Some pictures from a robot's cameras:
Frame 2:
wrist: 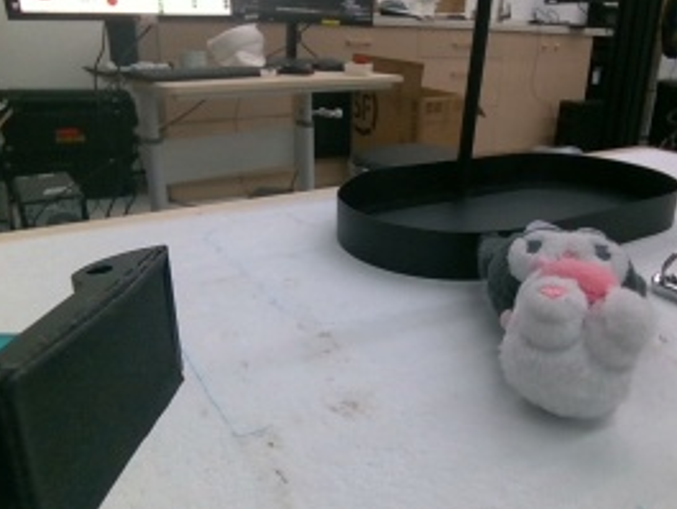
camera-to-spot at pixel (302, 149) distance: 204 cm.
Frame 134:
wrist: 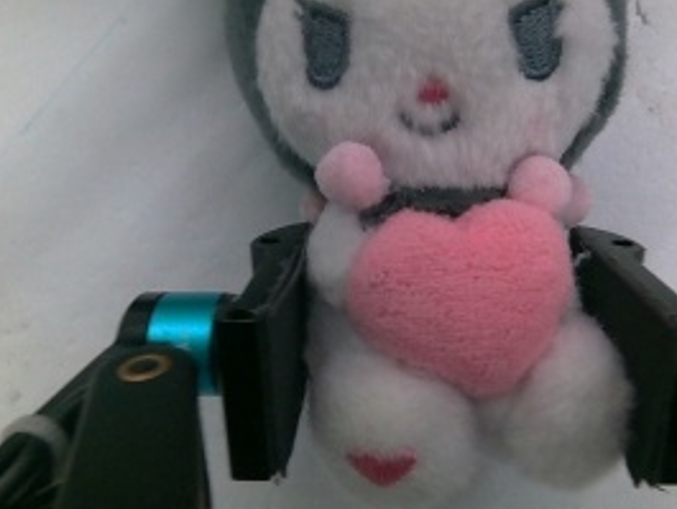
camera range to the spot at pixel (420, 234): 7 cm.
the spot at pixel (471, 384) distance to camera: 7 cm.
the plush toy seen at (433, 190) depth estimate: 7 cm.
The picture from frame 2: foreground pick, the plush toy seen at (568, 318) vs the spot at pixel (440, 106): The plush toy seen at (568, 318).
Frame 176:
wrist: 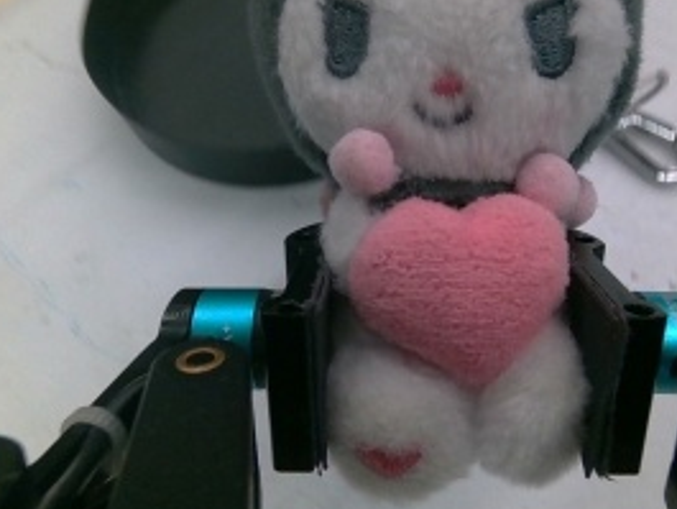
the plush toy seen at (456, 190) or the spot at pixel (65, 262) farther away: The spot at pixel (65, 262).
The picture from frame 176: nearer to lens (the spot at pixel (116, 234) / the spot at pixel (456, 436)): The spot at pixel (456, 436).
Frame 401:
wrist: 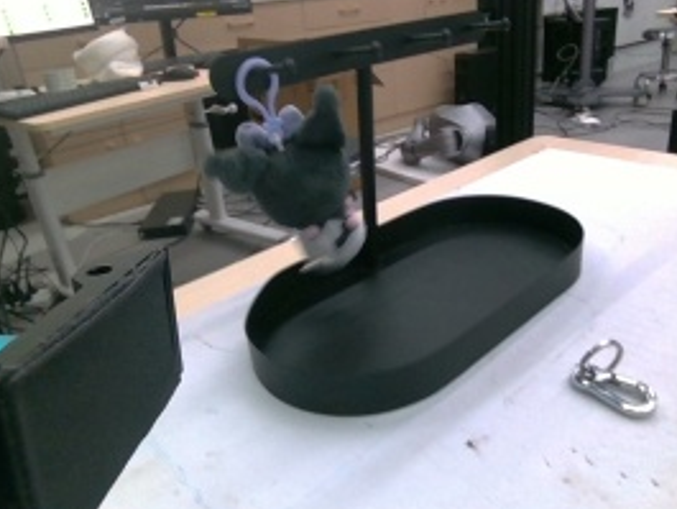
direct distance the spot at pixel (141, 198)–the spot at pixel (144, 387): 254 cm.
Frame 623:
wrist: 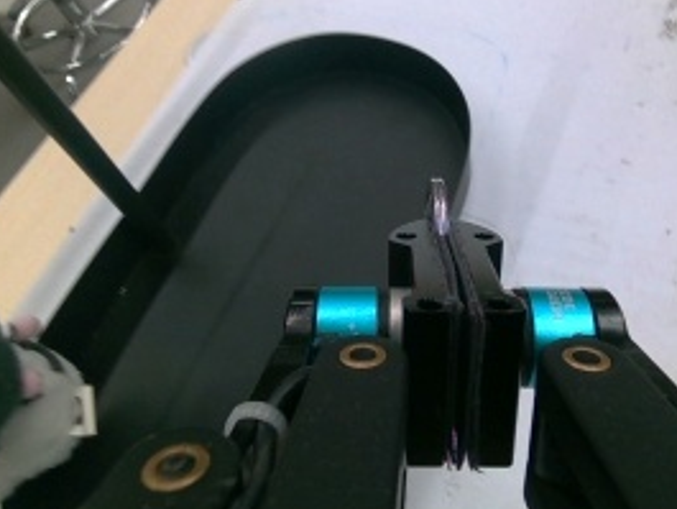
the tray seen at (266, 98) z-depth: 34 cm.
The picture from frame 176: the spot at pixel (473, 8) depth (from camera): 7 cm.
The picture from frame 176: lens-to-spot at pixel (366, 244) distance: 8 cm.
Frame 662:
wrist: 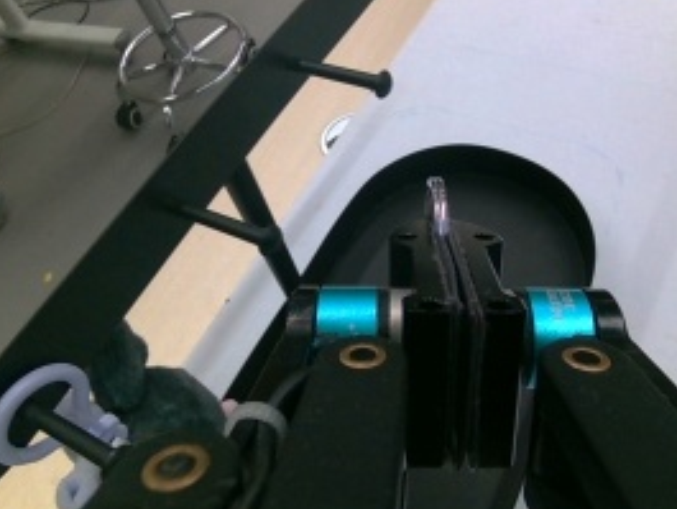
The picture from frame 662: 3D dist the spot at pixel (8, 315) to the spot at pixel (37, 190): 34 cm.
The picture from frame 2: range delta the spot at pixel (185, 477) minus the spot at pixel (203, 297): -12 cm.
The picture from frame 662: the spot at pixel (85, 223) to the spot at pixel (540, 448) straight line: 138 cm.
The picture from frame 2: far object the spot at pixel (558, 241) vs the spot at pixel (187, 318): The spot at pixel (187, 318).
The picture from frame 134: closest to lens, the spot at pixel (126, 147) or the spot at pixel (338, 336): The spot at pixel (338, 336).
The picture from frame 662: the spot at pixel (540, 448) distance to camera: 7 cm.
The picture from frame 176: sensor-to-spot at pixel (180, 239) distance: 22 cm.
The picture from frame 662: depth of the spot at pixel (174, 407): 20 cm.
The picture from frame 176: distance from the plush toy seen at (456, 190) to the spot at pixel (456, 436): 4 cm.
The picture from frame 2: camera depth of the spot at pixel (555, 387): 19 cm.
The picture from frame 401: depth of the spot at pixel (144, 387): 8 cm.
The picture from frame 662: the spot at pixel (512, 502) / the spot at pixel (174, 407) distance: 16 cm.
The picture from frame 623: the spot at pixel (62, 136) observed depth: 21 cm.
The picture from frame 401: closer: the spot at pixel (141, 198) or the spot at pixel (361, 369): The spot at pixel (361, 369).
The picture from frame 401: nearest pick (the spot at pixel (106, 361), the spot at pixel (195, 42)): The spot at pixel (106, 361).
